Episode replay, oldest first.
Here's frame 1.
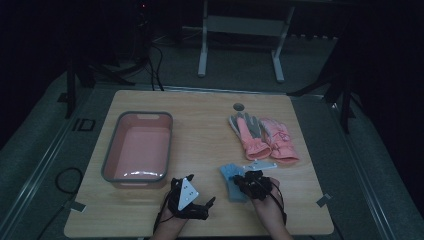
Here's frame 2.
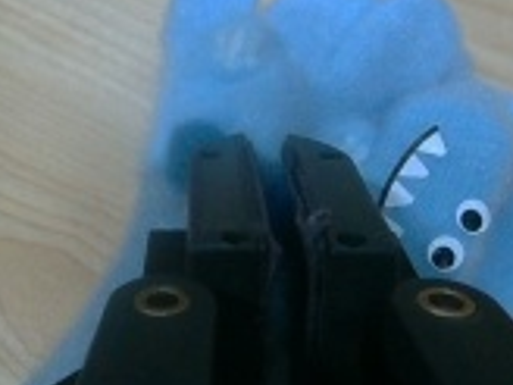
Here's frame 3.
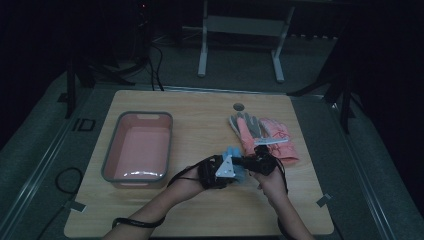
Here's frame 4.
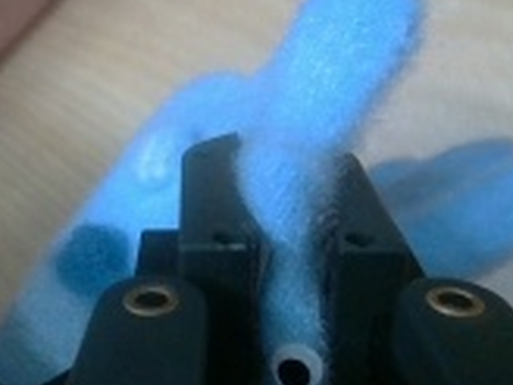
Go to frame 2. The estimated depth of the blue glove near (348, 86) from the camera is 11.4 centimetres.
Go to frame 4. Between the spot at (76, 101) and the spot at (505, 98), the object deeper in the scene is the spot at (76, 101).
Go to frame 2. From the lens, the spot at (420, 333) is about 6.8 centimetres away.
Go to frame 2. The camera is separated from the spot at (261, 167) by 10.4 centimetres.
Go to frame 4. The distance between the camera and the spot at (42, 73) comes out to 28.1 centimetres.
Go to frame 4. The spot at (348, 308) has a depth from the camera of 7.6 centimetres.
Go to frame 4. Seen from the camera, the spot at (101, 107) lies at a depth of 25.7 centimetres.
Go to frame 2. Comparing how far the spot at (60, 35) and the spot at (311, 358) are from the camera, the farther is the spot at (60, 35).
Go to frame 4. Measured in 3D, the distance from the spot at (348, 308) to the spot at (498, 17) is 16.7 centimetres.
